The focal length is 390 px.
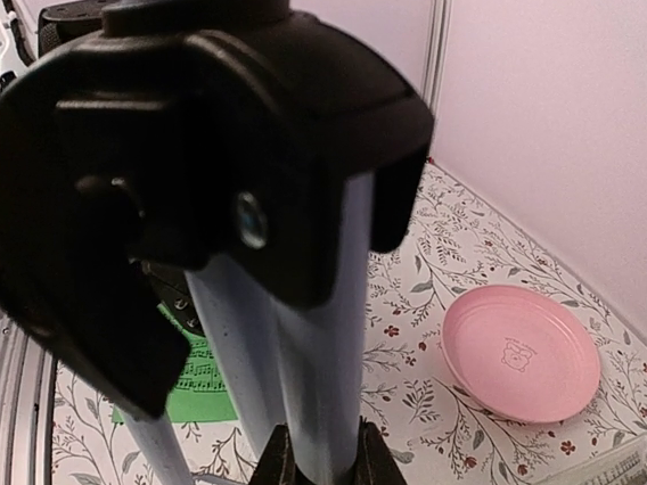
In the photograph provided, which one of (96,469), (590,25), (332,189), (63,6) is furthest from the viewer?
(590,25)

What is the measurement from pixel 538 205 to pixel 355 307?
0.656 m

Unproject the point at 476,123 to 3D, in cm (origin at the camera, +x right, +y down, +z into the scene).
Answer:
(29.9, -23.2, 69.5)

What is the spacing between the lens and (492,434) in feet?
1.042

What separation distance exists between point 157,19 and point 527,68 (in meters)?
0.680

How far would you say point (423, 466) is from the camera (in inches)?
11.63

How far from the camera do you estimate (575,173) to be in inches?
20.14

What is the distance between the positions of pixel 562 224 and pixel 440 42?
0.452 metres

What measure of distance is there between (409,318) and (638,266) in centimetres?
35.2

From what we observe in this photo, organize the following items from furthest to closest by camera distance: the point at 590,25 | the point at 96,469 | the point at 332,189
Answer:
the point at 590,25 → the point at 96,469 → the point at 332,189

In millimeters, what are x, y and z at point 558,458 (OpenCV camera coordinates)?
(228, 210, 289)

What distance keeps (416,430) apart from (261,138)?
0.352 meters

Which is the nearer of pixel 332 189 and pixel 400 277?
pixel 332 189

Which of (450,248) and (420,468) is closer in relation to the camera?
(420,468)

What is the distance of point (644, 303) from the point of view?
0.422m

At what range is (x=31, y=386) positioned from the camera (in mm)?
318

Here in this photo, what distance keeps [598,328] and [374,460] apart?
51.5 centimetres

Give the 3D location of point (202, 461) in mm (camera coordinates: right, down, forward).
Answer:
(-105, 190, 289)

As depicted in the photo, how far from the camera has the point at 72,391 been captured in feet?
1.066

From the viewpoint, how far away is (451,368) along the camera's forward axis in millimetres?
354

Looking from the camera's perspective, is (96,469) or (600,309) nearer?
(96,469)

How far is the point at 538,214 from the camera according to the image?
0.598 meters

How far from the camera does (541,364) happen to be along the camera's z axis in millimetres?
379
